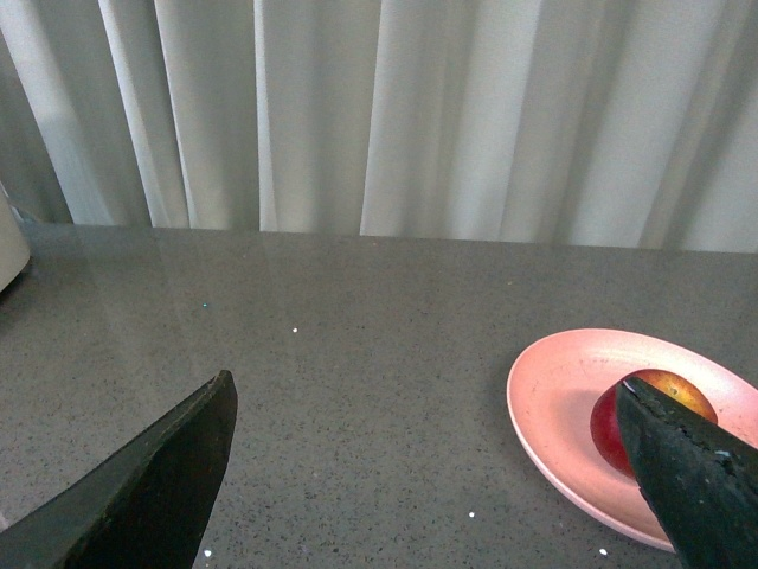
**Going 50 cm along the direction the fingers point: short of the plate near (557, 404) still?**
No.

**What side-to-side motion aligns the claw with the plate near (557, 404)?**
Right 15.3 cm.

**Vertically, in the gripper's view, how far is the plate near (557, 404) from the jaws' center line?**
Down 23.2 cm.

